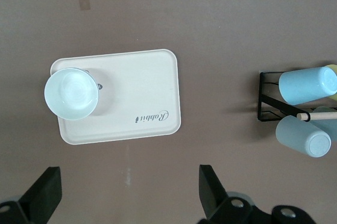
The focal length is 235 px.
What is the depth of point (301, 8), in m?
0.576
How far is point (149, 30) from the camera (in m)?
0.564
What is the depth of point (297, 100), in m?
0.488
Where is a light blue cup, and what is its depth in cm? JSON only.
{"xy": [306, 86], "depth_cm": 45.9}
